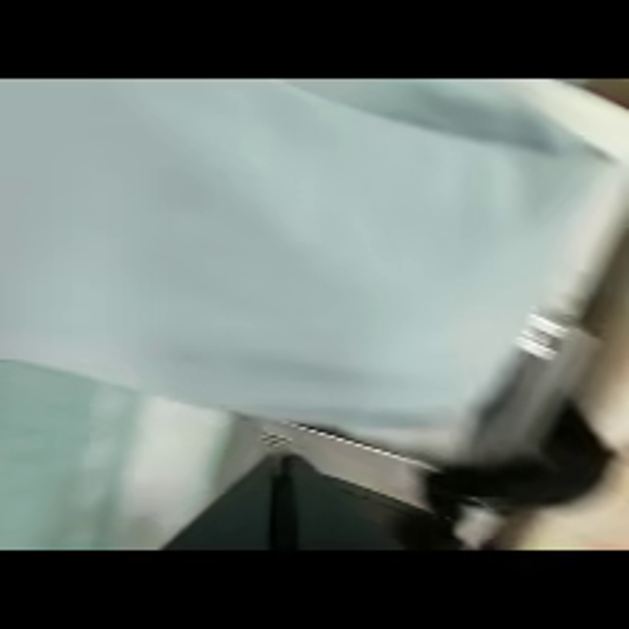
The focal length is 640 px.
- The point at x=445, y=380 is how far from the camera?
- ~0.402 meters
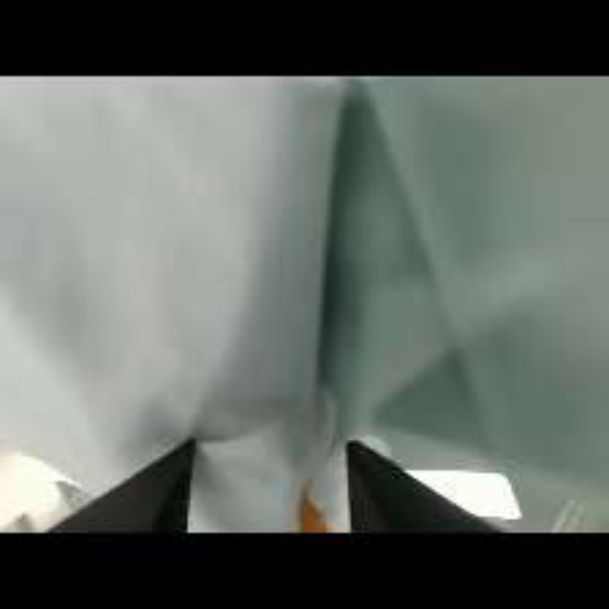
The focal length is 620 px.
- The point at x=376, y=504 is how far from the camera?
- ~0.160 meters
